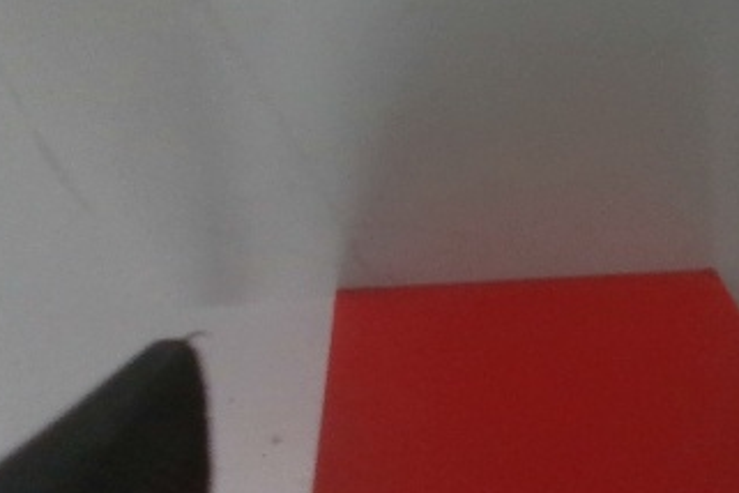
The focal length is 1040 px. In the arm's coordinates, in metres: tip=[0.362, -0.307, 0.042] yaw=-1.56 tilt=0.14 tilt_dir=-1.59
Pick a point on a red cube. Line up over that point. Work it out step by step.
Red cube: pixel (576, 418)
Spot straight below the gripper: (517, 410)
Gap right in the image: about 0.006 m
Gap up in the image: about 0.002 m
Image right, in the arm's axes = (cos(yaw), sin(yaw)) = (cos(-1.56), sin(-1.56)) = (0.011, -1.000)
Image up, in the arm's axes = (-sin(yaw), cos(yaw)) = (1.000, 0.011)
Move = gap right * image right + gap up * image up = 0.006 * (0.011, -1.000) + 0.002 * (1.000, 0.011) = (0.002, -0.006) m
Target = tip + move = (0.362, -0.307) + (0.002, -0.006) = (0.364, -0.313) m
Distance to move = sqrt(0.002^2 + (-0.006)^2) = 0.006 m
Lined up already (within 0.02 m)? 0.006 < 0.02, so yes
